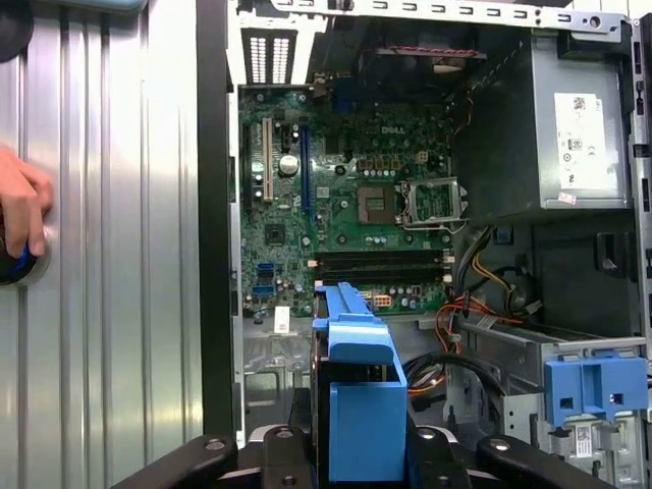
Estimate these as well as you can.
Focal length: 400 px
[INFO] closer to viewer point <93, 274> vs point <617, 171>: Point <617, 171>
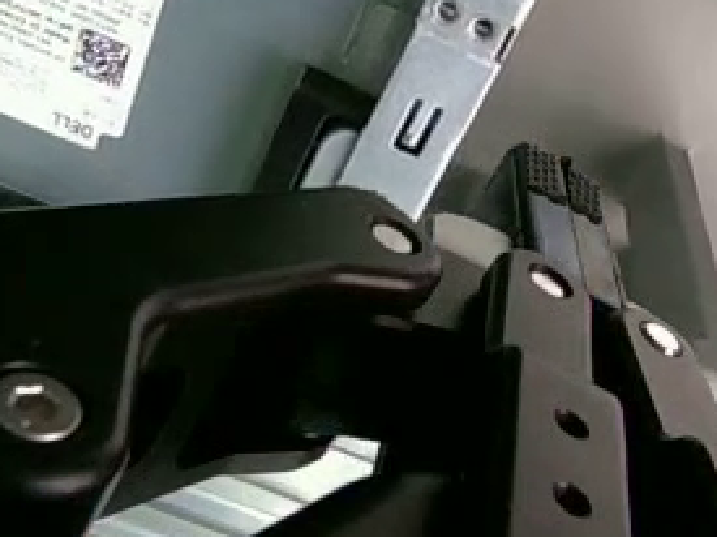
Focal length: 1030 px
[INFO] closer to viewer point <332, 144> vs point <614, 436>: Point <614, 436>
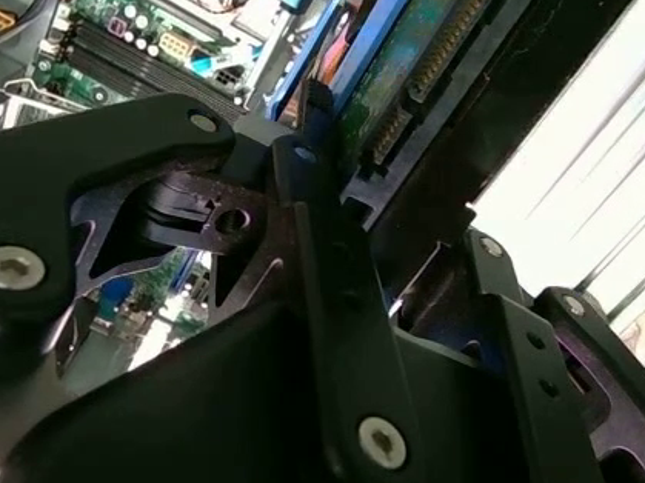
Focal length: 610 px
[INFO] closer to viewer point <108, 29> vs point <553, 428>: Point <553, 428>
